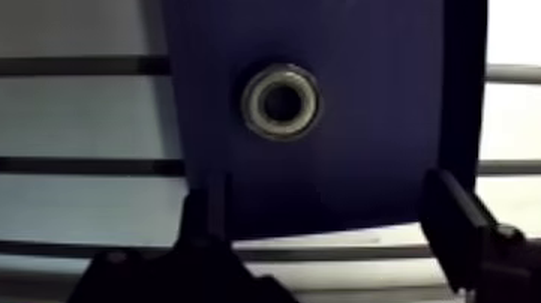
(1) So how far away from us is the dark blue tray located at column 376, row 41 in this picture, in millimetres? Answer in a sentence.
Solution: The depth of the dark blue tray located at column 376, row 41 is 238 mm.
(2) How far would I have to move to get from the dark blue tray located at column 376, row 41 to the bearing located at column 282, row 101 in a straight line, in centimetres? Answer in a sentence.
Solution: The dark blue tray located at column 376, row 41 and the bearing located at column 282, row 101 sit about 4.8 cm from each other.
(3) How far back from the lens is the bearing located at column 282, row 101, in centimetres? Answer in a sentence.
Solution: The bearing located at column 282, row 101 has a depth from the camera of 24.5 cm.
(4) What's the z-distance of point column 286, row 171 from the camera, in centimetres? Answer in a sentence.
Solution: Point column 286, row 171 has a depth from the camera of 26.1 cm.
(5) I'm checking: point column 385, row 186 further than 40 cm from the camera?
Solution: no
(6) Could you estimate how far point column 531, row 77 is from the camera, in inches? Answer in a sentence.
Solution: The z-distance from the camera to point column 531, row 77 is 10.3 in.
